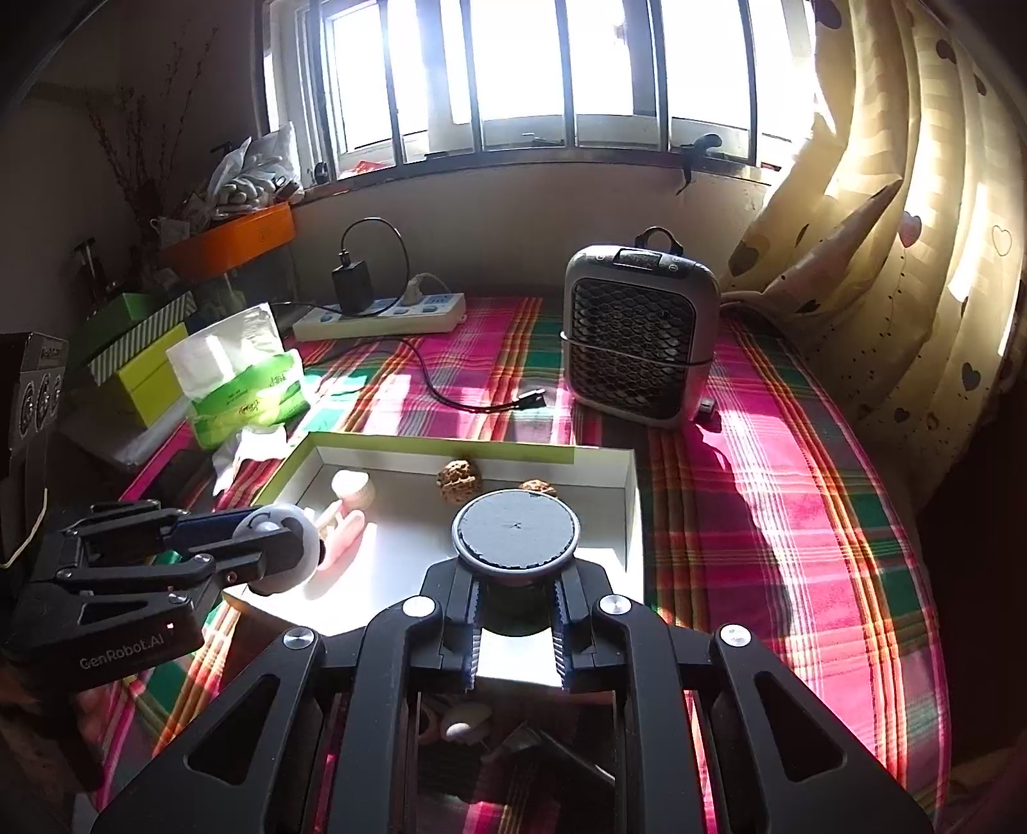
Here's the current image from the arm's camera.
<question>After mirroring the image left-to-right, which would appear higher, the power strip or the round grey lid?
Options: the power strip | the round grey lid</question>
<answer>the power strip</answer>
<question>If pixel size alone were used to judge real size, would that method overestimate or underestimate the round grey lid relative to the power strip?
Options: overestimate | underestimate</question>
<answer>overestimate</answer>
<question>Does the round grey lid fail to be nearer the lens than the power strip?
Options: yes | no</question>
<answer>no</answer>
